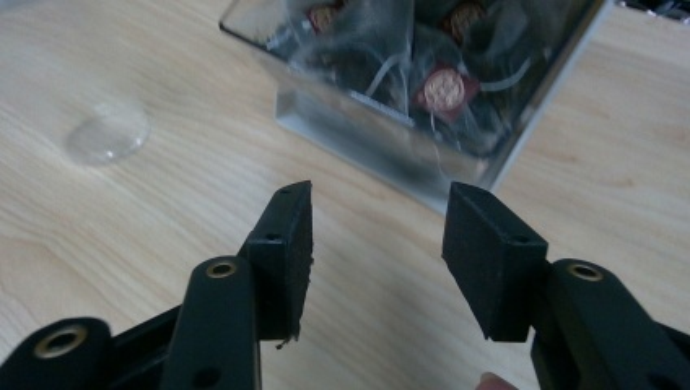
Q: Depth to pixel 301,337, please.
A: 152 mm
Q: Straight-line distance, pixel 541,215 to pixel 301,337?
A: 145 mm
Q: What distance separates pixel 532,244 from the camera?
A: 72 mm
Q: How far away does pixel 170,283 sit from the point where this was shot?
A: 163 mm
